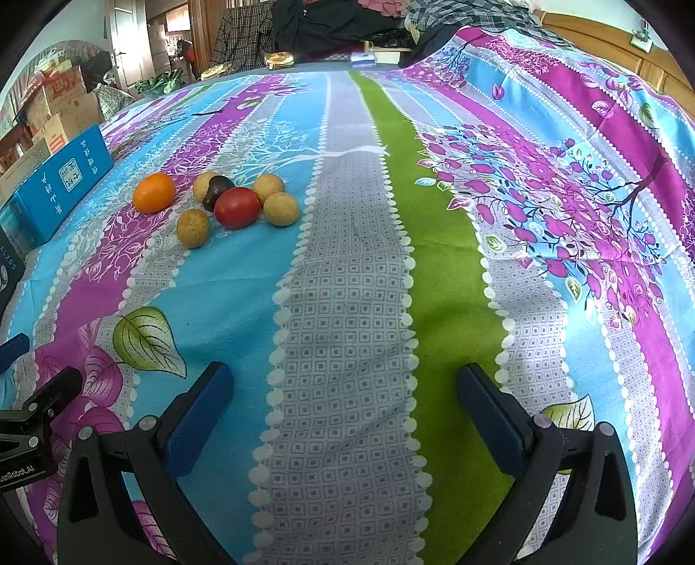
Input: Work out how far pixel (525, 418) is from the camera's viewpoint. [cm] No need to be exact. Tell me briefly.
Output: Pixel (525, 418) has a depth from the camera of 6 cm.
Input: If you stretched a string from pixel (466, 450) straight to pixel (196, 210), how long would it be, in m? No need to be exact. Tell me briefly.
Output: Straight-line distance, pixel (466, 450) to pixel (196, 210): 0.19 m.
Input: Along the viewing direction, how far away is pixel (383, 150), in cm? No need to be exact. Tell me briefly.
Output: Pixel (383, 150) has a depth from the camera of 22 cm.
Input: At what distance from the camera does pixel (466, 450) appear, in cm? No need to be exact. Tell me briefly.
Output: Pixel (466, 450) lies at roughly 8 cm from the camera.
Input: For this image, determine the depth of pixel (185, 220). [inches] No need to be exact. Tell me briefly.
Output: Seen from the camera, pixel (185, 220) lies at a depth of 6 in.
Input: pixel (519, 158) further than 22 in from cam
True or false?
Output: False
